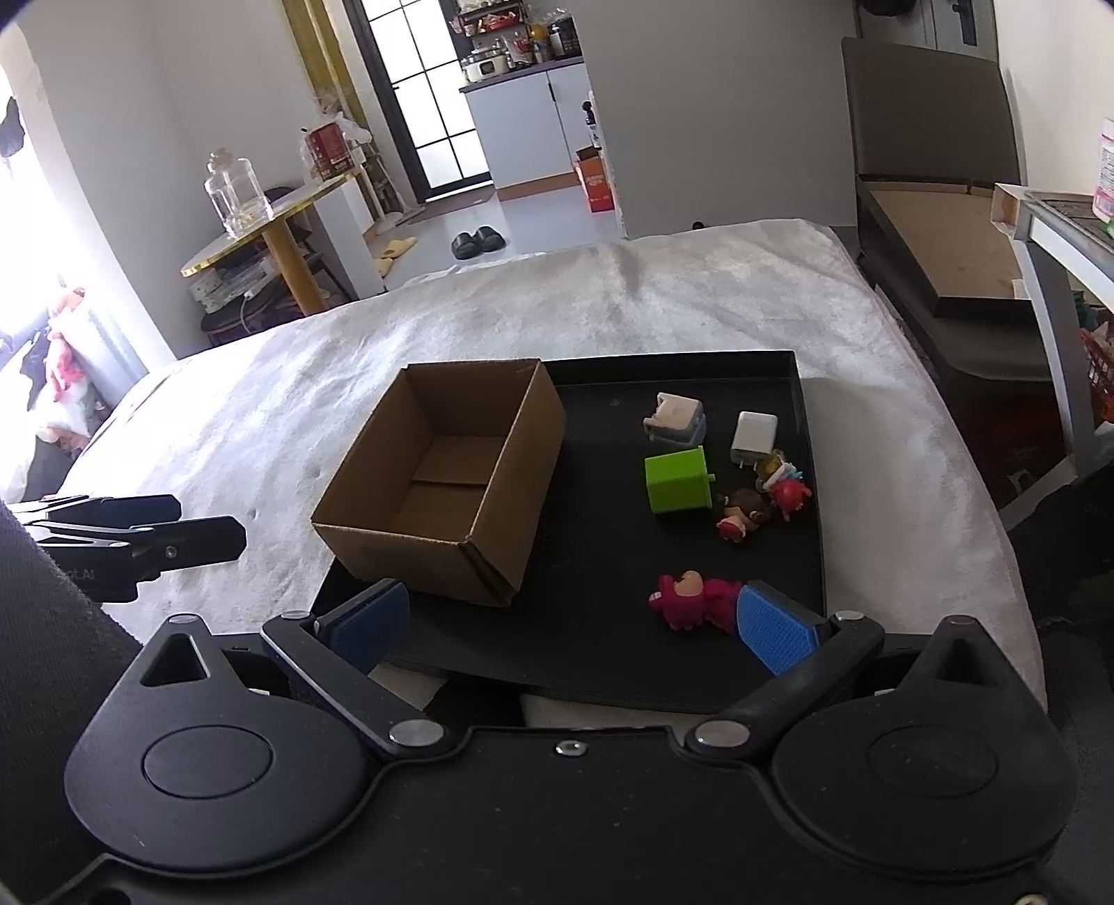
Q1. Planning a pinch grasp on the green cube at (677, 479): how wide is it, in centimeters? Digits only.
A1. 4.8

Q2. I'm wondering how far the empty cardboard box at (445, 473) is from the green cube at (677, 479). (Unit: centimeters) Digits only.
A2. 22.1

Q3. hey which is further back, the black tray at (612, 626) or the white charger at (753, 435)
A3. white charger

